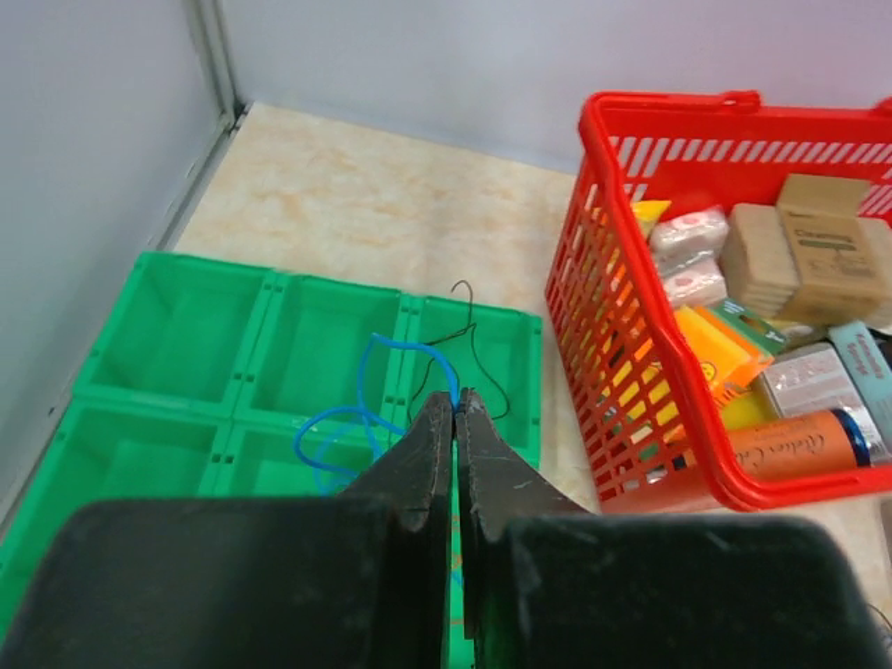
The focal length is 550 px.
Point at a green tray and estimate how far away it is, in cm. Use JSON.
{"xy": [174, 344], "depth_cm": 51.6}
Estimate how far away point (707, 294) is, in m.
0.50
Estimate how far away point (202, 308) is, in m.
0.54
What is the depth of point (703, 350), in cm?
45.0
